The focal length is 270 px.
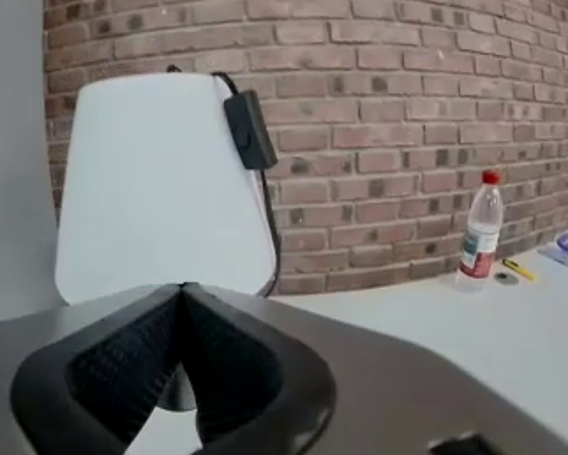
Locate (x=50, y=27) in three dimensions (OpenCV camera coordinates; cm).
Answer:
(-51.7, -45.2, 33.5)

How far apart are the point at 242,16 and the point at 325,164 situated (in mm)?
370

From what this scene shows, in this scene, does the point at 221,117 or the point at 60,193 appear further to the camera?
the point at 60,193

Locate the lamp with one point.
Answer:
[161, 196]

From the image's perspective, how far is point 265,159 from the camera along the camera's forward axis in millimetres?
191

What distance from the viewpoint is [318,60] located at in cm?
51.7

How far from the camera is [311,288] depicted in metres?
0.714

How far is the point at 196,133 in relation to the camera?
16.1cm

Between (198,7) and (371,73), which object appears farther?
(371,73)

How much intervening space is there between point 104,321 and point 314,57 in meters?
0.600

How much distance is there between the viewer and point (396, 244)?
2.365 feet

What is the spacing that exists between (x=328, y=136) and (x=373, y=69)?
18.5cm

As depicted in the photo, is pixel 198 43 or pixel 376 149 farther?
pixel 376 149

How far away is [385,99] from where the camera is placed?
1.906 ft

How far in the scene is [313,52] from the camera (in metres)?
0.507

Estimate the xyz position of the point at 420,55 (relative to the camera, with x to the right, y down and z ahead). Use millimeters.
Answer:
(354, -371, 564)

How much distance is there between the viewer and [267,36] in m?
0.474

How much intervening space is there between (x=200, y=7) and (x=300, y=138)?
0.360m
